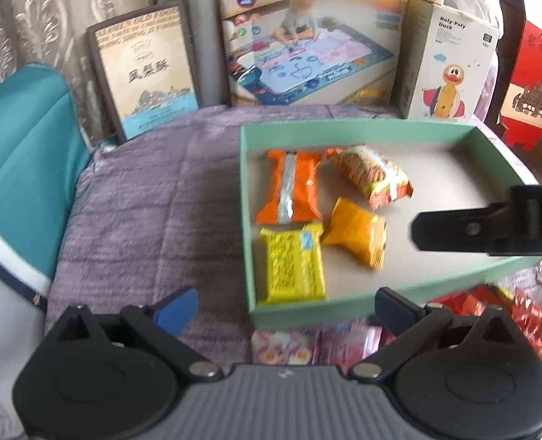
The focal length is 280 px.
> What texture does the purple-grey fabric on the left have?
Quilted, with stitched lines
> Is distance camera to the spot at <372, 176> smaller than 200mm? Write 1 for yes and 0 for no.
0
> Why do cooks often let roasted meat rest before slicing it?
Resting helps the meat hold on to more of its juices when it is cut.
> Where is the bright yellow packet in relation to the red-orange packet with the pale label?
The yellow packet is just below the red-orange one, inside the same open box.
> Camera distance of the green box at <319, 310>?
Maybe 202mm.
> The golden packet at <357, 232>: less than 490mm from camera? Write 1 for yes and 0 for no.
1
> From the camera, how far is the surface at <217, 38>?
The depth is 387mm.
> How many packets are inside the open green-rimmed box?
Four
